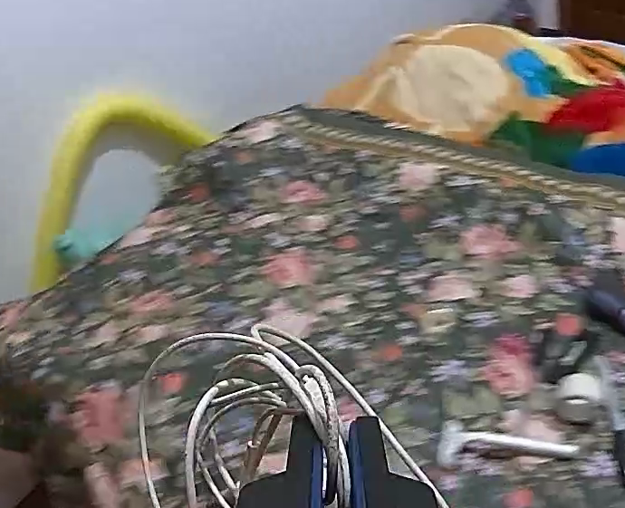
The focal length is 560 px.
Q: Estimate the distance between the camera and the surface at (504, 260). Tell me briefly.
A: About 22.0 in.
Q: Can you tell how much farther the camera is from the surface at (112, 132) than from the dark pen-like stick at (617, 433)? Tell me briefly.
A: Depth difference is 34.5 in.
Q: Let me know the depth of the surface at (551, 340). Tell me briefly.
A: It's 18.3 in away.
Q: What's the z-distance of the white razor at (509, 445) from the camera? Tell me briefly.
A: Somewhere near 15.0 in.
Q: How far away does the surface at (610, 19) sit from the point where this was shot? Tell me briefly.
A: Depth: 92.4 in.
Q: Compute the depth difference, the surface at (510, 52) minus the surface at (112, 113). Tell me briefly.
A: Just about -15.2 in.
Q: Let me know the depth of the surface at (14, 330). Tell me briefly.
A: Its depth is about 23.7 in.
